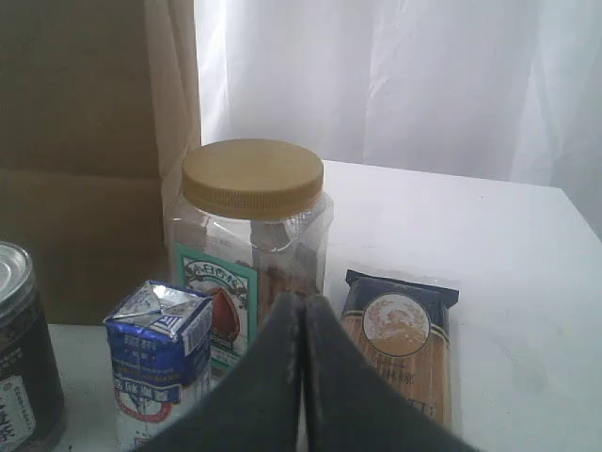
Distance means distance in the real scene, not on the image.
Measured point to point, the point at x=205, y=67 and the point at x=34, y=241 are fifty-four centimetres apart.
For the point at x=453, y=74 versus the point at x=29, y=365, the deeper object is the point at x=453, y=74.
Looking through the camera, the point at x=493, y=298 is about forty-six centimetres away.
